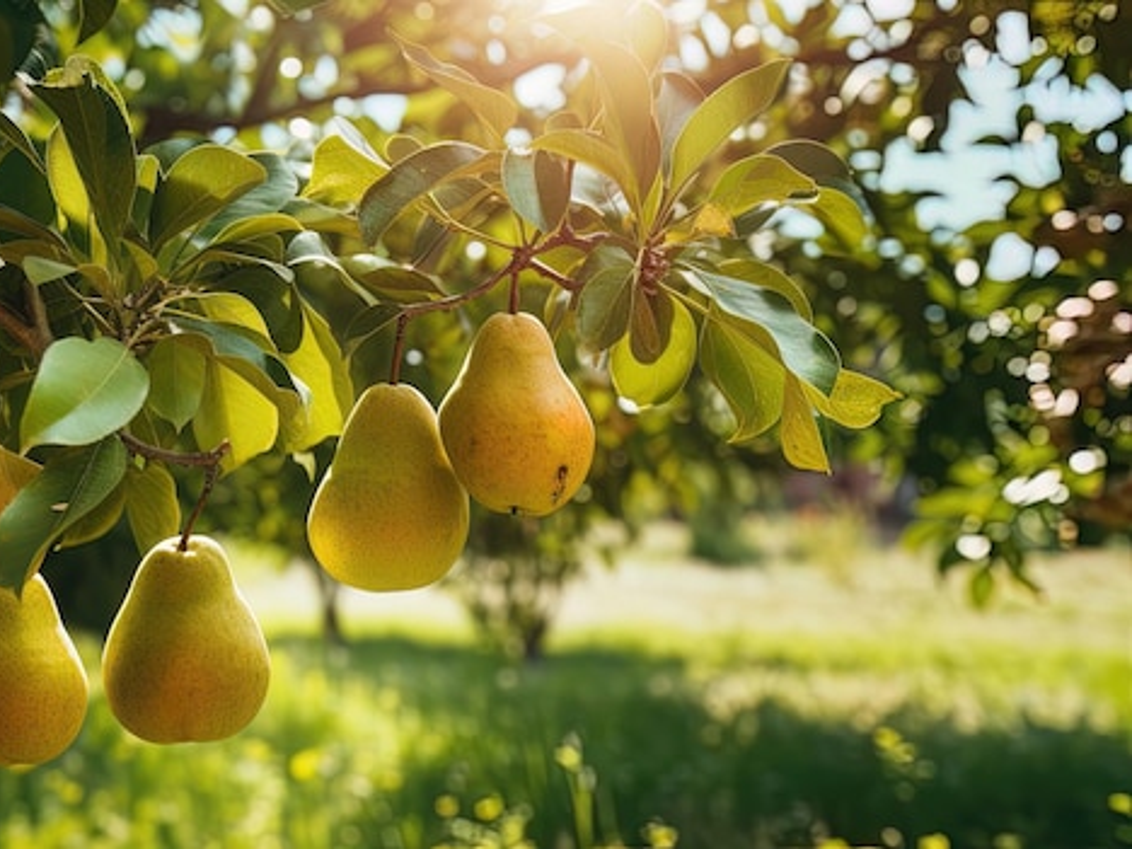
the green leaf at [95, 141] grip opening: 1.4 inches.
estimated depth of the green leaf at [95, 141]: 36.1 inches.
